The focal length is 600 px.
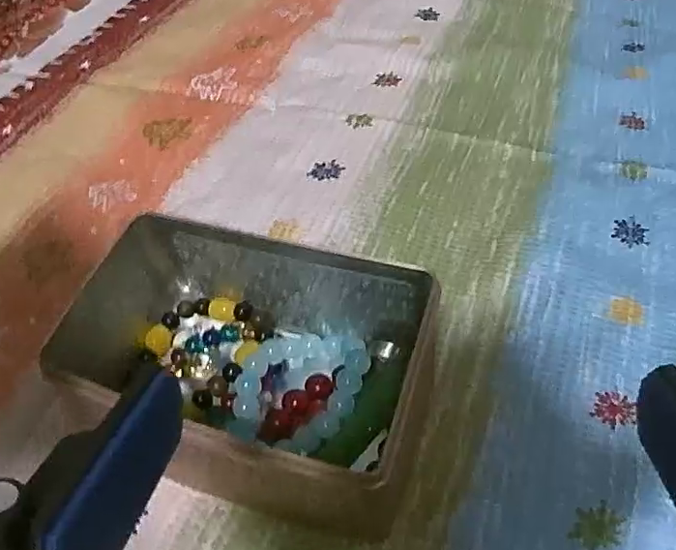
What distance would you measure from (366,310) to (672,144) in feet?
0.853

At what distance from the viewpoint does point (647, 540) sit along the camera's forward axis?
0.663ft

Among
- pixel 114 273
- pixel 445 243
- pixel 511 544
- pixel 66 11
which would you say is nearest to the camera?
pixel 511 544

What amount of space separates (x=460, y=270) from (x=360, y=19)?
0.305 meters

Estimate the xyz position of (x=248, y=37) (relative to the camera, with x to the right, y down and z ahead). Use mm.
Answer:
(-86, -213, 507)

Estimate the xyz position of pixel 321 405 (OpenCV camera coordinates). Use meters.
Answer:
(-0.008, 0.058, 0.260)

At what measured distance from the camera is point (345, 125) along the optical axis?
406mm

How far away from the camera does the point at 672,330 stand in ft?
0.881

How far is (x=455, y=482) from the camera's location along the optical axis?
0.236 m

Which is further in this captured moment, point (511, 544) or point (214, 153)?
point (214, 153)

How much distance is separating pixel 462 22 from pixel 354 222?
26.2 centimetres

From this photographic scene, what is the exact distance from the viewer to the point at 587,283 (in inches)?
11.62

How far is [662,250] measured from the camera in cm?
30.3

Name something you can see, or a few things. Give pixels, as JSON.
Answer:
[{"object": "bracelets", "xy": [279, 377]}]

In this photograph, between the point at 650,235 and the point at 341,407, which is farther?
the point at 650,235

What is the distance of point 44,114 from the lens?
0.463 metres

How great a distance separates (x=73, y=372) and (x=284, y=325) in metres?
0.105

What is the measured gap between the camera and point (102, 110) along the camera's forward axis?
45.3cm
